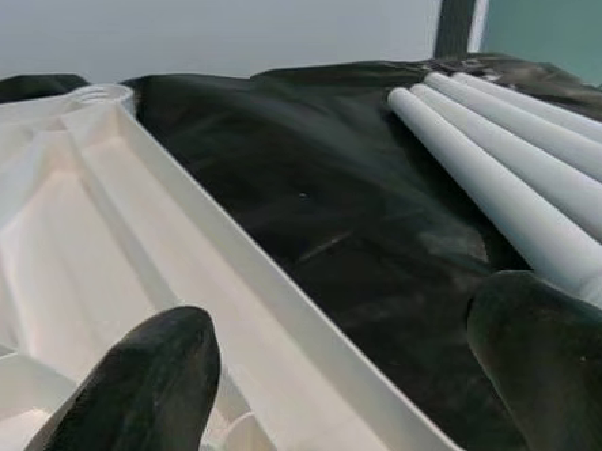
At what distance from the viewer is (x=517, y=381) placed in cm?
8.6

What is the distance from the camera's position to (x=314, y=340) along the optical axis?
9.23 inches

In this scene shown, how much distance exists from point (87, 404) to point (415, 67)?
0.716 m

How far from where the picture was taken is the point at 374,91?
612 millimetres

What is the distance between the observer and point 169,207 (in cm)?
32.8

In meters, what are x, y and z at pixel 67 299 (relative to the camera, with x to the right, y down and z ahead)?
(-0.115, 0.037, 0.269)

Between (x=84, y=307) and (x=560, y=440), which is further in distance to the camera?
(x=84, y=307)

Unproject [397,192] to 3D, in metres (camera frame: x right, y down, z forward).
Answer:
(0.070, -0.024, 0.396)

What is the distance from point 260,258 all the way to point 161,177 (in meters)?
0.118

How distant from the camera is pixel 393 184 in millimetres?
409

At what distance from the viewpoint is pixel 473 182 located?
38.5 cm

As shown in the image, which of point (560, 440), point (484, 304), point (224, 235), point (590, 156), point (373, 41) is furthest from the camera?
point (373, 41)

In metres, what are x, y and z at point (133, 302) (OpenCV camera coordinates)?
(-0.082, 0.038, 0.269)

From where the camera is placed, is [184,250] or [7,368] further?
[184,250]

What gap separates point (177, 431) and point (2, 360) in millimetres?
177

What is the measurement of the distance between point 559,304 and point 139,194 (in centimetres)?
29.6

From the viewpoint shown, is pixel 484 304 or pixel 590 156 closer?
pixel 484 304

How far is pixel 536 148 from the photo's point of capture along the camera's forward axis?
419 millimetres

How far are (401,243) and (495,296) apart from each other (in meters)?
0.246

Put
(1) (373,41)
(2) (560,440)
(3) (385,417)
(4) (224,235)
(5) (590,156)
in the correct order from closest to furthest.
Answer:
(2) (560,440) < (3) (385,417) < (4) (224,235) < (5) (590,156) < (1) (373,41)

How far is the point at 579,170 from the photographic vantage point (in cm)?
40.8

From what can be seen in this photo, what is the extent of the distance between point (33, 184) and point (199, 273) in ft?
0.531

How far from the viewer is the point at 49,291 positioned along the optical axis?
0.896 feet
